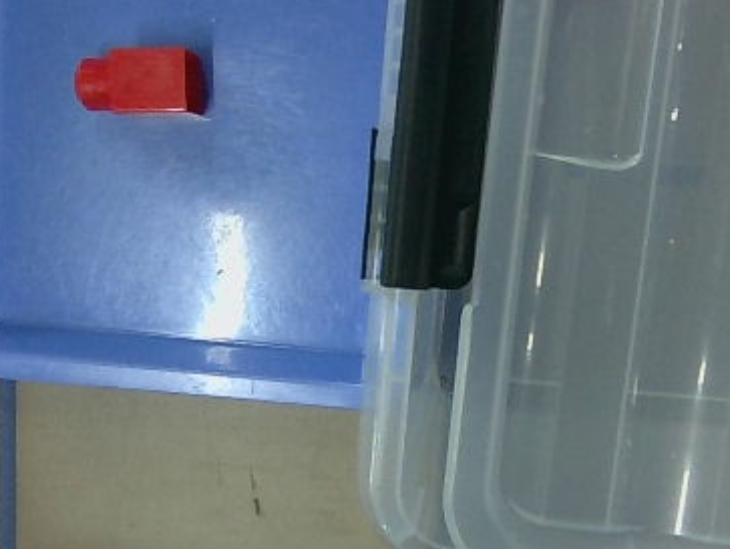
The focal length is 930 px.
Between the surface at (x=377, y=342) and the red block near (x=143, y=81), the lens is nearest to the surface at (x=377, y=342).
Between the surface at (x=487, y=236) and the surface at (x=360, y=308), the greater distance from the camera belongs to the surface at (x=360, y=308).
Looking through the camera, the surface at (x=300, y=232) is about 0.49 meters away.
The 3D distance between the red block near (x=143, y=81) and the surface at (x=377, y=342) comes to 0.21 meters.
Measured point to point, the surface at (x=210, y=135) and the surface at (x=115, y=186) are 0.06 meters apart.
